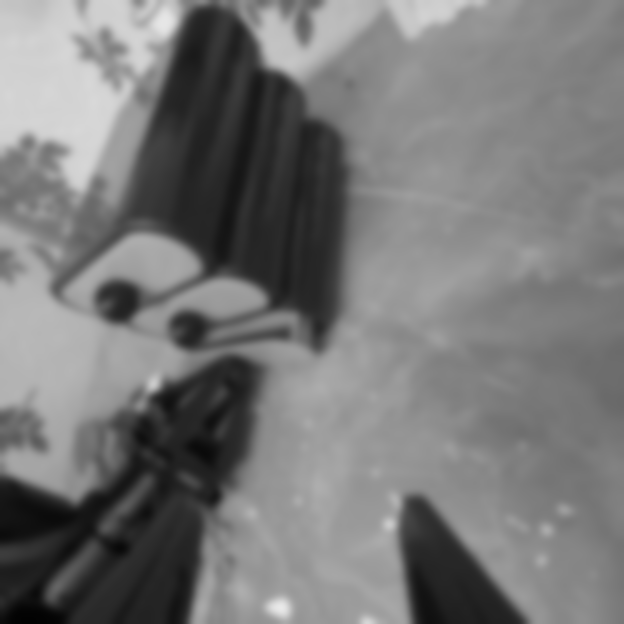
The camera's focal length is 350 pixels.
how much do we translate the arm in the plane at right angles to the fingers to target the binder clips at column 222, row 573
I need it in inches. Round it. left: 2 inches / down: 9 inches
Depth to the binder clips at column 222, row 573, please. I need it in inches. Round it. 12 inches
